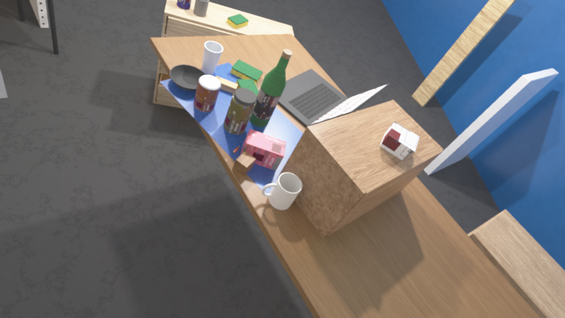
In this picture, how far from the camera is the block at <243, 164>?
A) 42.8 in B) 21.2 in
A
In this picture, how far from the camera is the cup at <211, 57>?
A) 25.7 in B) 205.4 in C) 51.4 in D) 102.8 in
C
In this picture, how far from the camera is the bottle at <270, 91>?
A) 46.2 in B) 22.6 in C) 94.4 in
A
